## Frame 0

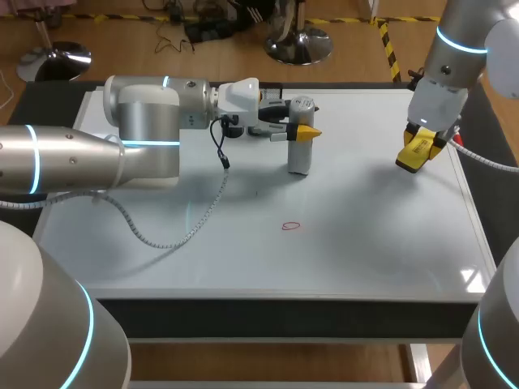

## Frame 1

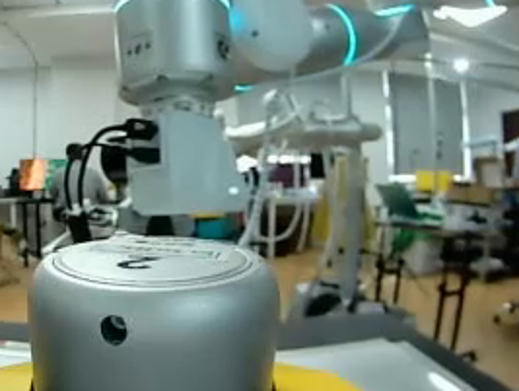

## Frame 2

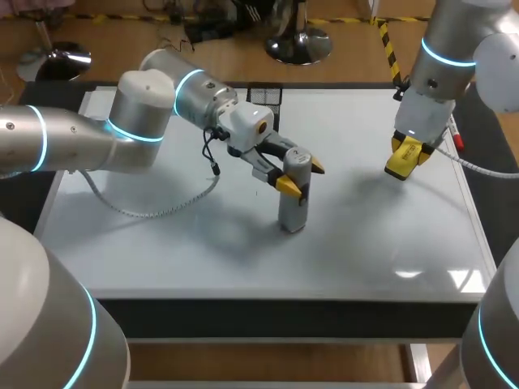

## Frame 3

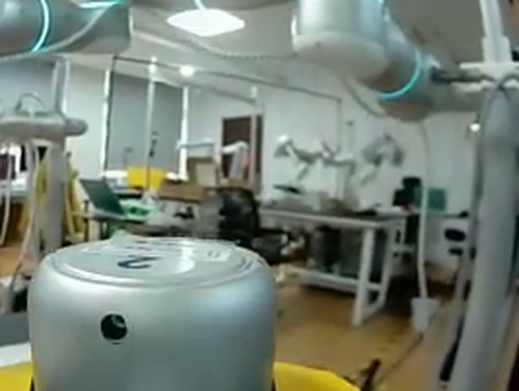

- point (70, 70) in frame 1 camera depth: 4.36 metres
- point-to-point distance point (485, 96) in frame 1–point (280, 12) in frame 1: 5.70 metres
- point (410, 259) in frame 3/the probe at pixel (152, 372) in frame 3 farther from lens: point (410, 259) in frame 3
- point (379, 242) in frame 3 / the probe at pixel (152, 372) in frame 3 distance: 3.44 metres
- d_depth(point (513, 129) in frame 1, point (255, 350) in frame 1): 4.85 metres
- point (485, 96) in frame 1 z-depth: 4.98 metres
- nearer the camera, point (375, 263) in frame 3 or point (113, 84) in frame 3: point (375, 263) in frame 3
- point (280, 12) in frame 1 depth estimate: 0.38 metres
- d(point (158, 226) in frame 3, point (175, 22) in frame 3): 2.88 metres
